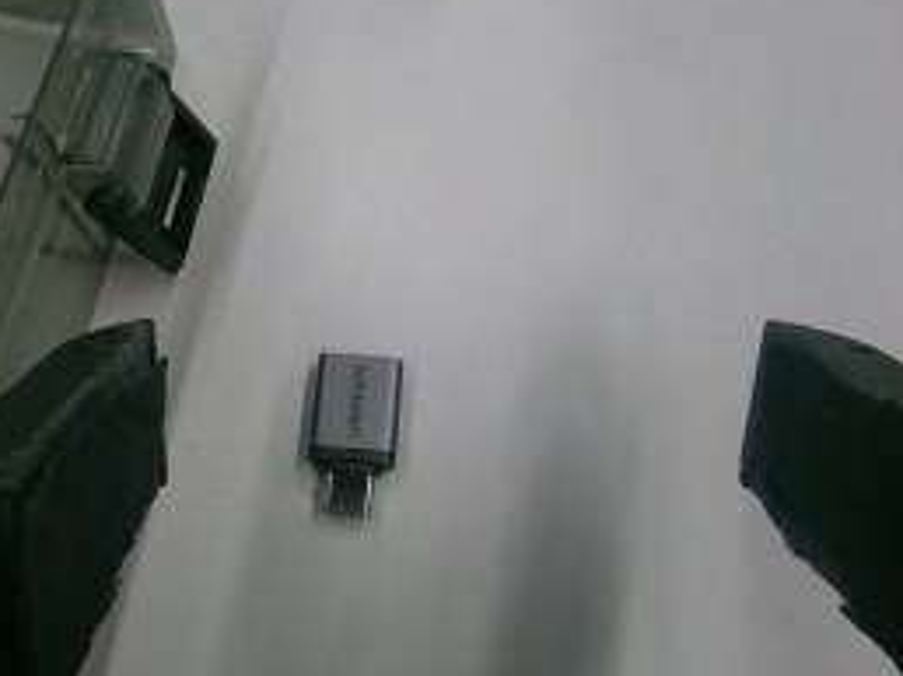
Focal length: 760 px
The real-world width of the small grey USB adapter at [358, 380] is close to 14 millimeters.
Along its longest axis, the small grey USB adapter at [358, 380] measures 26 millimeters.
